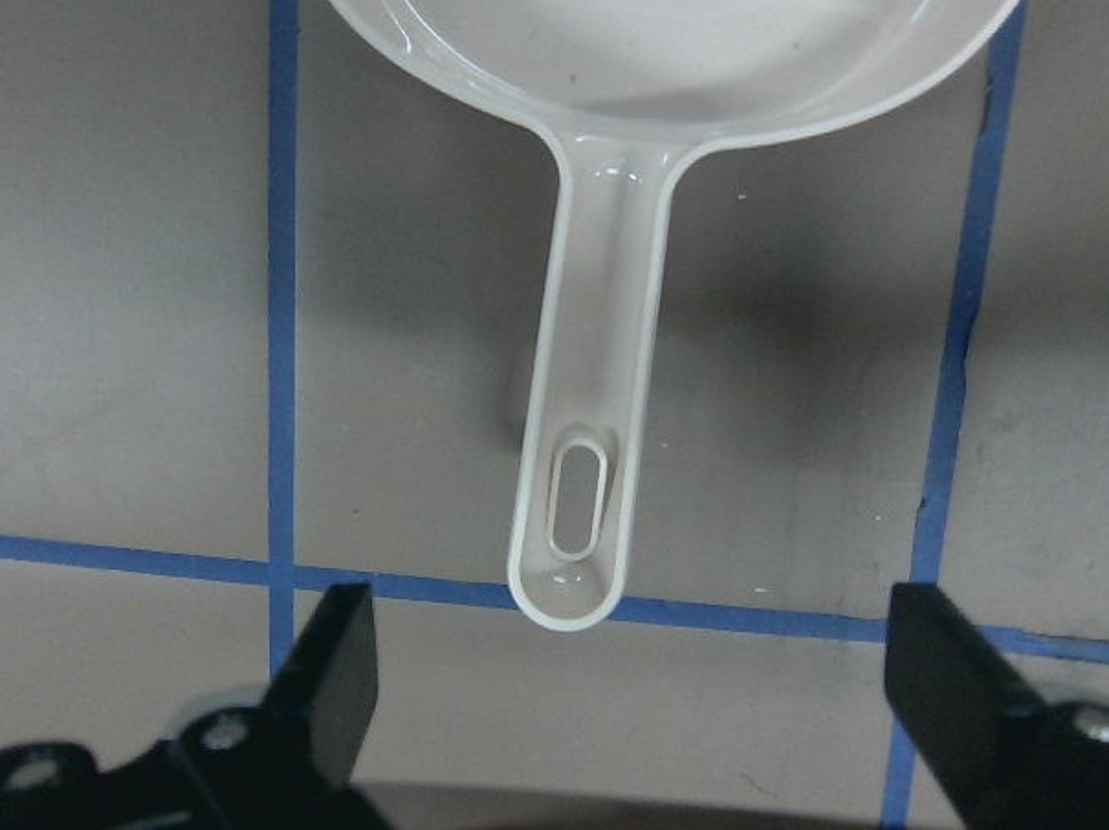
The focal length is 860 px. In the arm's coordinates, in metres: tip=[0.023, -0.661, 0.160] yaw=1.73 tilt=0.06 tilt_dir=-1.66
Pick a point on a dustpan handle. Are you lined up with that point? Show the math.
Dustpan handle: pixel (585, 425)
Going straight down, the gripper lands at: (634, 483)
Error right in the picture ≈ -0.013 m
Error up in the picture ≈ 0.012 m
Picture right, in the arm's axes = (cos(yaw), sin(yaw)) = (cos(1.73), sin(1.73)) = (-0.159, 0.987)
Picture up, in the arm's axes = (-sin(yaw), cos(yaw)) = (-0.987, -0.159)
Move = error right * picture right + error up * picture up = -0.013 * (-0.159, 0.987) + 0.012 * (-0.987, -0.159) = (-0.010, -0.015) m
Goal = tip + move = (0.023, -0.661) + (-0.010, -0.015) = (0.013, -0.676) m
Distance to move = sqrt((-0.010)^2 + (-0.015)^2) = 0.018 m
Lined up (within 0.02 m)? 0.018 < 0.02, so yes
